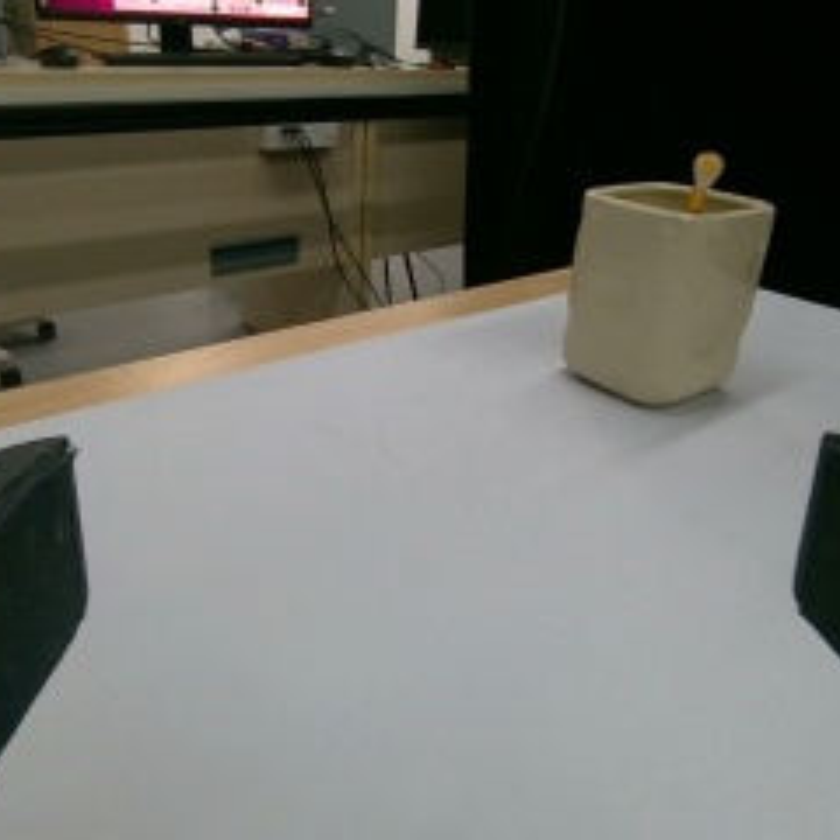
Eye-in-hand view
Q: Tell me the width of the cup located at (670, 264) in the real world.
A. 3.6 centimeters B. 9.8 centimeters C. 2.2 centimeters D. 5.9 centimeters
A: B
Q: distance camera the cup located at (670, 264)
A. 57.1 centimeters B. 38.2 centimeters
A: B
